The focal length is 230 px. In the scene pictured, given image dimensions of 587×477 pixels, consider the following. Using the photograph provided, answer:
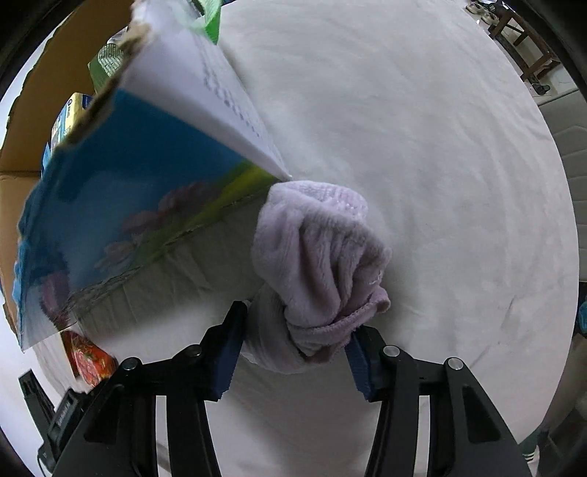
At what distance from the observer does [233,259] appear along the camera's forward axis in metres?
0.13

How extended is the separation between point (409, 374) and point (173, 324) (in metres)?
0.15

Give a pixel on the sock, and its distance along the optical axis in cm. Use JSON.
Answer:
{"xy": [316, 257], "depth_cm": 8.3}

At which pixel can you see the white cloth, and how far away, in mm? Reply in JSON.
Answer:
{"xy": [422, 128], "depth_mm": 100}

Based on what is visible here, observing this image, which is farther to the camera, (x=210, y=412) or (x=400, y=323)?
(x=210, y=412)

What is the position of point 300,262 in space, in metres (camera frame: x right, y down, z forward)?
(0.003, 0.005, 0.084)

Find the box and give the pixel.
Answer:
(121, 176)

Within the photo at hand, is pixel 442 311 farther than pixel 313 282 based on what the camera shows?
Yes

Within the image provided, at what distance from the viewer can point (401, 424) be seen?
0.04 meters

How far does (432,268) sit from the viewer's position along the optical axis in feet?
0.36

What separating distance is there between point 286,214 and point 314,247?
0.053ft

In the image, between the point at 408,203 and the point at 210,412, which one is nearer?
the point at 408,203

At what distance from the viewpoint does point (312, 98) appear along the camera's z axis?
0.11 metres

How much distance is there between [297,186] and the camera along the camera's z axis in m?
0.09

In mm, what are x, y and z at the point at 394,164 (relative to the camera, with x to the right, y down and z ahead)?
(55, -45, 107)

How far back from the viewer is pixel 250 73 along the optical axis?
0.11 metres

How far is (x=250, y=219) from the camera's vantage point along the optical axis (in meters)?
0.12

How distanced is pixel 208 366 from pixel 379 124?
0.457 feet

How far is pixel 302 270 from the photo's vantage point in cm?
8.4

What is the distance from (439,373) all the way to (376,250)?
2.16 inches
